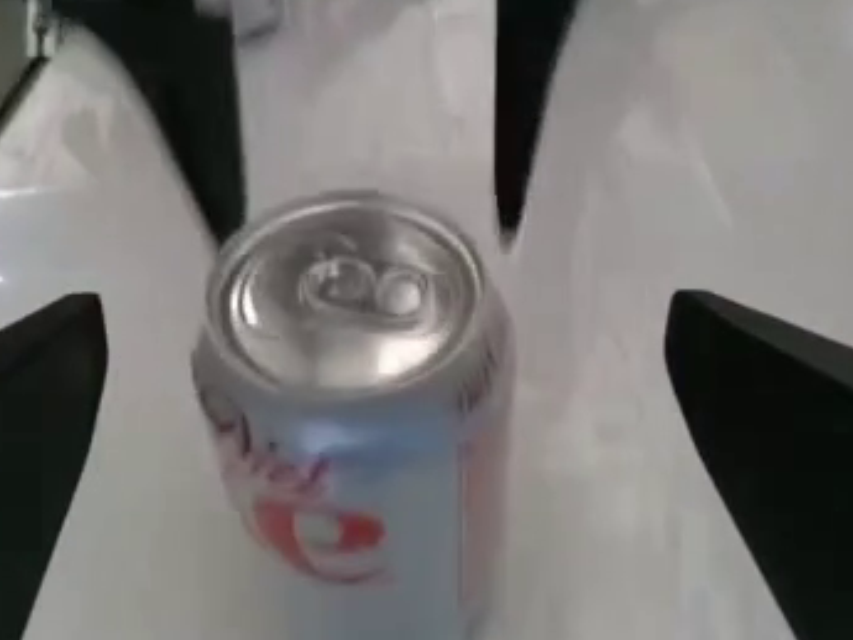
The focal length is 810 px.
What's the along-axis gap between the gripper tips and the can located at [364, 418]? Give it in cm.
The can located at [364, 418] is 1.0 cm ahead.
